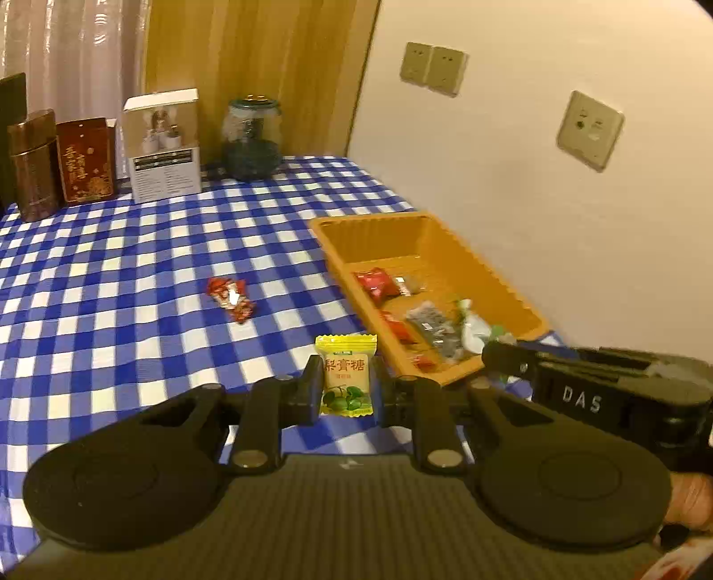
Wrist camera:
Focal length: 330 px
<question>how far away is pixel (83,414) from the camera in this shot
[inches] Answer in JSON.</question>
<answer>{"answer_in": 8.7}</answer>
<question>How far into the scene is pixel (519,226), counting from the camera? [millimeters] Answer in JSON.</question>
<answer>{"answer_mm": 468}</answer>
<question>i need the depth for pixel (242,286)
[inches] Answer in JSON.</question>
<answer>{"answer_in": 15.4}</answer>
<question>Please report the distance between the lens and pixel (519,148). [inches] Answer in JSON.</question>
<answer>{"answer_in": 17.1}</answer>
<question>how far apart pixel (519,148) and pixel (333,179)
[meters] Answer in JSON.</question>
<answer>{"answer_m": 0.402}</answer>
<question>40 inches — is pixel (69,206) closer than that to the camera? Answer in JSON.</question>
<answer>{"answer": true}</answer>
